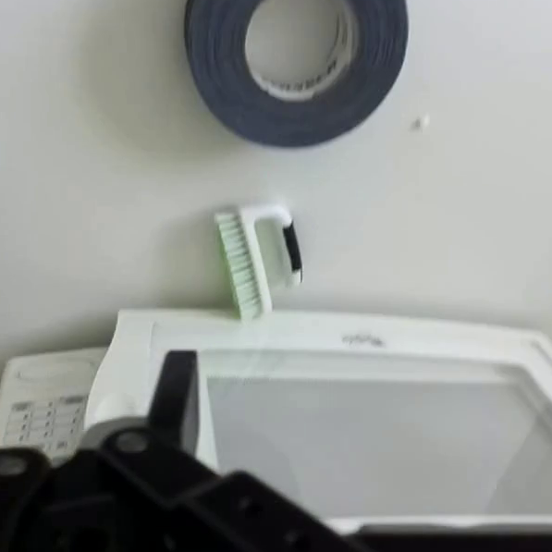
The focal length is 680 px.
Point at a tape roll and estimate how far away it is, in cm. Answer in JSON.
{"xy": [296, 113], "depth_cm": 49.6}
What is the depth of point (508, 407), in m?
0.59
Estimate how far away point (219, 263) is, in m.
0.60
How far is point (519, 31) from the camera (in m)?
0.52
